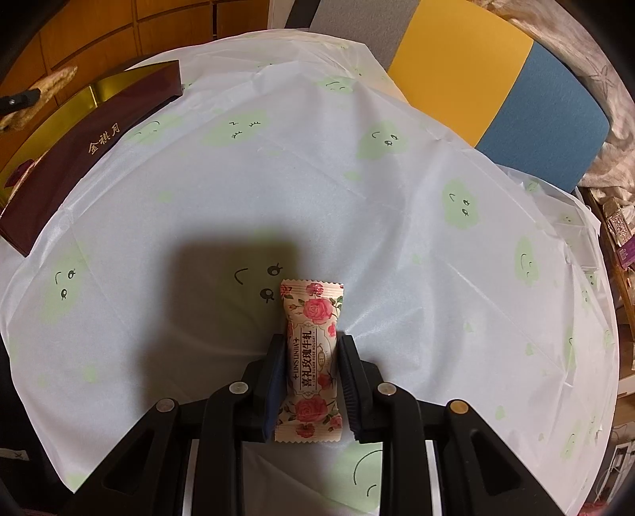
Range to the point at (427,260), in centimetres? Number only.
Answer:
15.4
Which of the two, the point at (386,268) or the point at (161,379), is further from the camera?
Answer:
point at (386,268)
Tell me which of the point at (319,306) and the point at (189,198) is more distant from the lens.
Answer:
point at (189,198)
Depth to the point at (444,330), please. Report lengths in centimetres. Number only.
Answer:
13.4
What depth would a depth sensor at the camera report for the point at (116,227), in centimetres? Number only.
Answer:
12.9
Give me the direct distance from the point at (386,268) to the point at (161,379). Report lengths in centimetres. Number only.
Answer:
14.4
